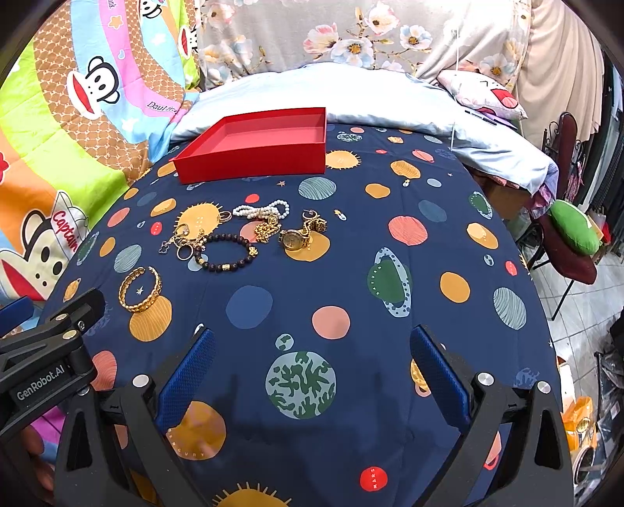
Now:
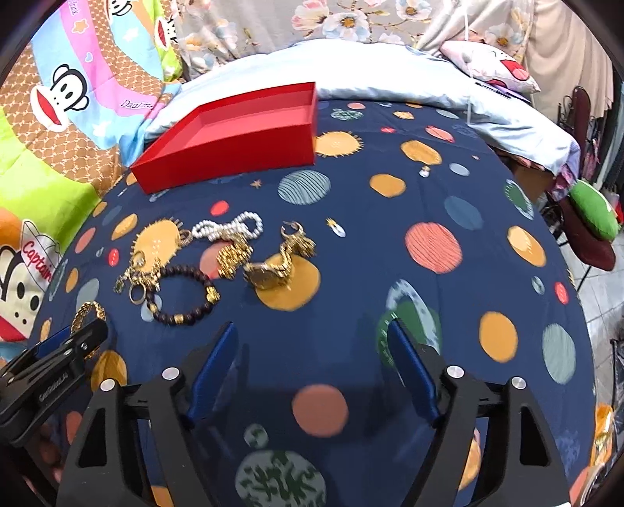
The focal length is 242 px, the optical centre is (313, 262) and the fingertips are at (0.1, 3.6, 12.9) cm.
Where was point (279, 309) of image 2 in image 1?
[302, 260]
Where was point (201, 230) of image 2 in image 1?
[240, 211]
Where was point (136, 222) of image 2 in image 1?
[175, 204]
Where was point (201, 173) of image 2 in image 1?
[232, 172]
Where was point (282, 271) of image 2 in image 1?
[306, 236]
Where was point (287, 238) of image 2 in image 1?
[307, 219]
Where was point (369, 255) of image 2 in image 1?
[363, 233]
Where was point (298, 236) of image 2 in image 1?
[315, 218]
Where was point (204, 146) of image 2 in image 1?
[234, 151]
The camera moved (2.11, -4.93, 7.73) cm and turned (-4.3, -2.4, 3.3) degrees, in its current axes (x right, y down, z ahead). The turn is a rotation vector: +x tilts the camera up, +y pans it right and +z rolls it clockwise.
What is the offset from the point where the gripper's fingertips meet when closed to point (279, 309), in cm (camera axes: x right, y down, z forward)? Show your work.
Same point in image 1: (302, 260)
Lens distortion: small
Without the rotation = (302, 260) rotated by (4.3, 2.4, -3.3) degrees = (312, 242)
Shift in y = 242 − 309 = -67 px
Pixels from centre = 242 − 262 = -20 px
Depth = (focal length × move down − pixels from centre × move ahead) / shift = (242 × (-4.93) − (-20) × 7.73) / (-67) = (-1193.06 − (-154.6)) / (-67) = -1038.46 / (-67) = 15.5 cm
Right of the camera = (x − centre x) × depth / focal length = (279 − 313) × 15.5 / 242 = -2.2 cm
Down from the camera = (y − centre y) × depth / focal length = (309 − 262) × 15.5 / 242 = 3.0 cm
Offset = (right, down, depth) − fingertips = (-2.2, 3.0, 15.5) − (0.1, 3.6, 12.9) = (-2.3, -0.6, 2.6) cm
Is that point where the fingertips would close? no
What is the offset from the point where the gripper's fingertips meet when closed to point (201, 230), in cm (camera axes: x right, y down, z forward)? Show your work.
Same point in image 1: (240, 211)
Lens distortion: too large to triangulate
Estimated depth ≈ 20.5 cm
Right of the camera ≈ -10.3 cm
Down from the camera ≈ -2.9 cm
Offset = (right, down, depth) − fingertips = (-10.3, -2.9, 20.5) − (0.1, 3.6, 12.9) = (-10.4, -6.5, 7.6) cm
Is that point where the fingertips would close? no
